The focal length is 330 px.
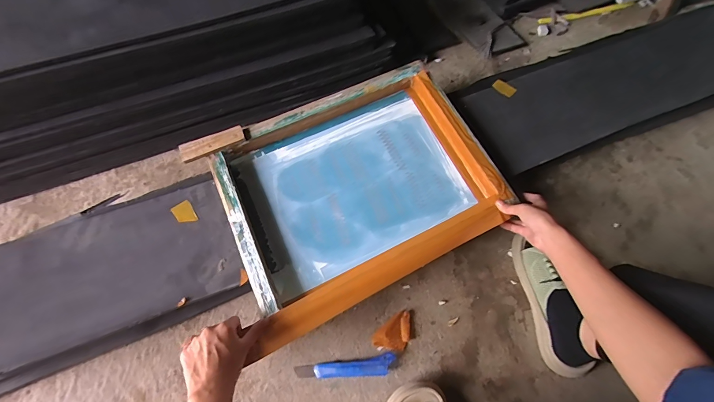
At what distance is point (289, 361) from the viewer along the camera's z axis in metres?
0.551

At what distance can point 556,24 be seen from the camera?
0.831 m

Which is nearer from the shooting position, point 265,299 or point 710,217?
point 265,299

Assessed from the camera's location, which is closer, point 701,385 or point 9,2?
point 701,385

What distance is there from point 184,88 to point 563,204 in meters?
0.752

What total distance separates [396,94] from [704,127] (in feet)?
2.335

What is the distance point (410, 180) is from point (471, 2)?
554 mm

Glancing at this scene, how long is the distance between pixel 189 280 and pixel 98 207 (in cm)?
22.3

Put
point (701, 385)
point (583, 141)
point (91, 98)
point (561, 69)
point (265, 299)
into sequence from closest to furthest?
1. point (701, 385)
2. point (265, 299)
3. point (91, 98)
4. point (583, 141)
5. point (561, 69)

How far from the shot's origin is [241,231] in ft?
1.731

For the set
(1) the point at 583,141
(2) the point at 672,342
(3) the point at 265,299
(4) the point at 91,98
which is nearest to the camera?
(2) the point at 672,342

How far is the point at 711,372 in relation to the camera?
26.0cm

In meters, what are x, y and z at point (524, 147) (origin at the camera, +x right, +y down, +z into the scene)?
(0.326, -0.104, 0.643)

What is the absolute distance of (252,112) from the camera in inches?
26.87

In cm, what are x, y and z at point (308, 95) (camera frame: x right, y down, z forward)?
(-10.3, -22.4, 70.4)

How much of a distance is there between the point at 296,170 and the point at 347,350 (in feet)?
1.061

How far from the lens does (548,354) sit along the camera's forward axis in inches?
21.76

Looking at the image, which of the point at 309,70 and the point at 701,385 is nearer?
the point at 701,385

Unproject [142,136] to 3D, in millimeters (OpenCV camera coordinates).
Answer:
(-412, -123, 634)

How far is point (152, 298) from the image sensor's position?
1.710ft

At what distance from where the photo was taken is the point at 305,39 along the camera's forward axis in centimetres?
61.6

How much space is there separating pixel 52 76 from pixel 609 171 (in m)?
1.009

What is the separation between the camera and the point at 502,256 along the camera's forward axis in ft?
2.074
